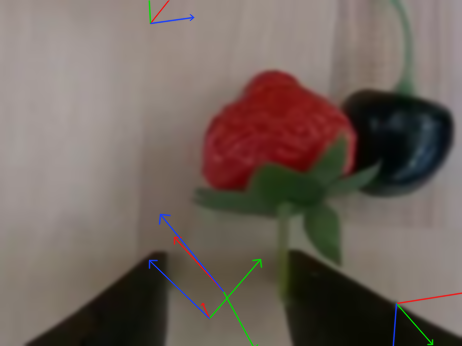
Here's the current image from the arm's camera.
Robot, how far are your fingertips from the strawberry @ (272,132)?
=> Approx. 1.6 inches.
